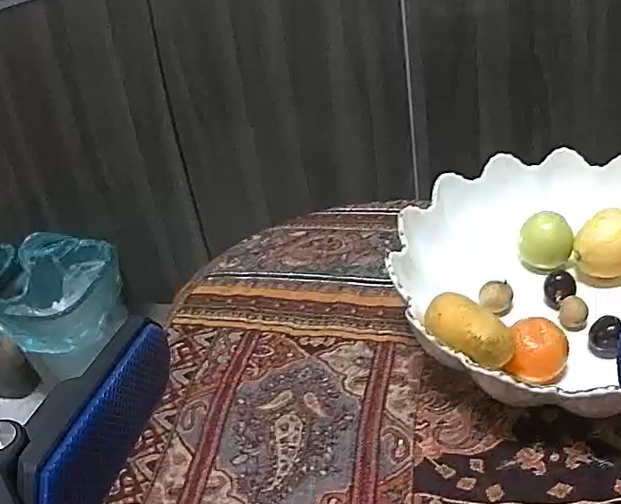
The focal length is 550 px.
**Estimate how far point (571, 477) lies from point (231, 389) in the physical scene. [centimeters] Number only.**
23.5

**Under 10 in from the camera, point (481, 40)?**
nope

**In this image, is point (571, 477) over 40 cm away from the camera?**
nope

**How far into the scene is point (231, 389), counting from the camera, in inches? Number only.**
15.2

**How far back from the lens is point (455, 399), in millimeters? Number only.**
349

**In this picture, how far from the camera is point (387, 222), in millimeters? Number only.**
542

